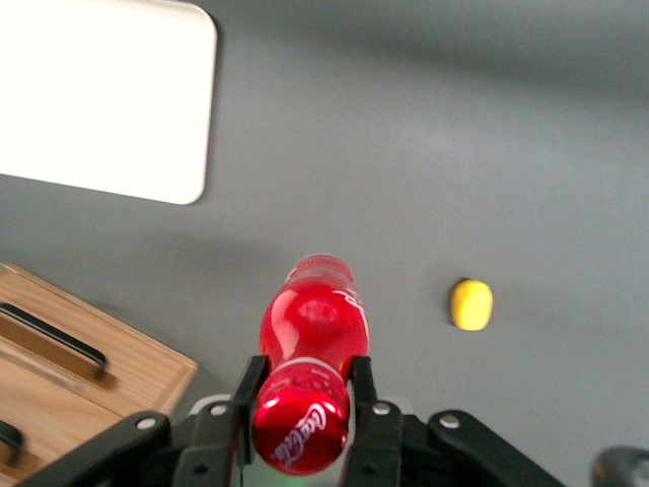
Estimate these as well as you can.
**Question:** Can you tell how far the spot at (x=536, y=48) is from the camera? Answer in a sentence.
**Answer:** The distance between the lens and the spot at (x=536, y=48) is 0.517 m.

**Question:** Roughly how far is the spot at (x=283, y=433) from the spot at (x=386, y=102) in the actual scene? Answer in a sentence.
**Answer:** The estimated distance from the spot at (x=386, y=102) to the spot at (x=283, y=433) is 0.507 m.

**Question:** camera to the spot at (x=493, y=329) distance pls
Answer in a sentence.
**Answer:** The range from the camera to the spot at (x=493, y=329) is 0.623 m.

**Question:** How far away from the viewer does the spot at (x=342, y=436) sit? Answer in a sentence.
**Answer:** From where the picture was taken, the spot at (x=342, y=436) is about 0.102 m away.

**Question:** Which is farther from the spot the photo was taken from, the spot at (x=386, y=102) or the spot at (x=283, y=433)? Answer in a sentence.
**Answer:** As for the spot at (x=386, y=102) and the spot at (x=283, y=433), the farther away is the spot at (x=386, y=102).

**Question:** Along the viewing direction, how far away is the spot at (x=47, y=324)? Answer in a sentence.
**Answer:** The camera is separated from the spot at (x=47, y=324) by 0.526 m.

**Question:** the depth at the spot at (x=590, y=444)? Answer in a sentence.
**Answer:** The range from the camera to the spot at (x=590, y=444) is 0.678 m.

